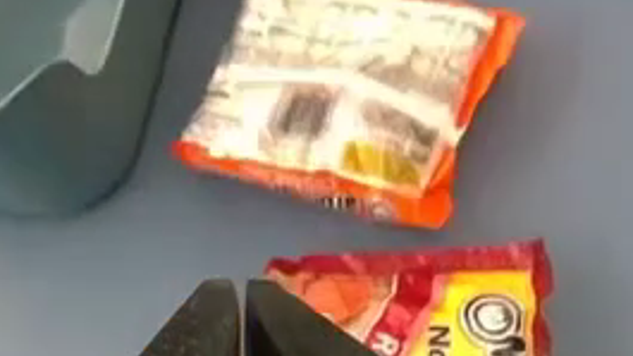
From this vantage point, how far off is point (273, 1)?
38.5 centimetres
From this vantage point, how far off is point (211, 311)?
9.1 centimetres
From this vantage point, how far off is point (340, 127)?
35.2 centimetres
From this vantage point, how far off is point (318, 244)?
36.4 centimetres
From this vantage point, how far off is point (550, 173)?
35.7 centimetres
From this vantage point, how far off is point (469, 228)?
35.3 centimetres
